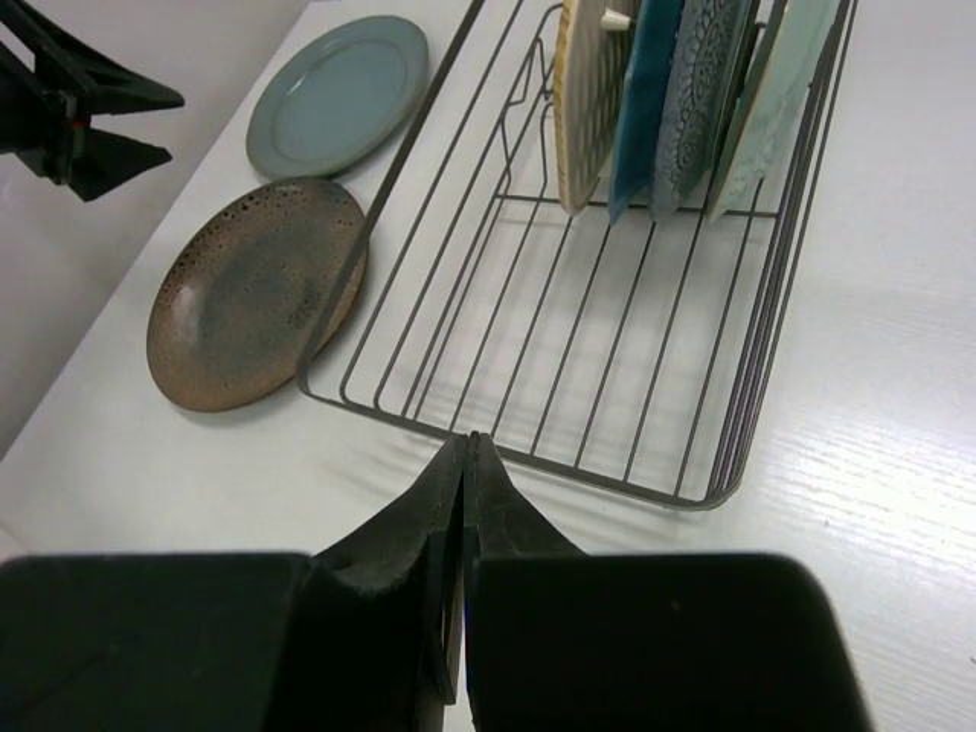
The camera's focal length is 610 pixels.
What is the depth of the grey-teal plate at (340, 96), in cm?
63.9
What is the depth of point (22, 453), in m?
0.61
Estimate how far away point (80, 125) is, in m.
0.42
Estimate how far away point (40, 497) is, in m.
0.57
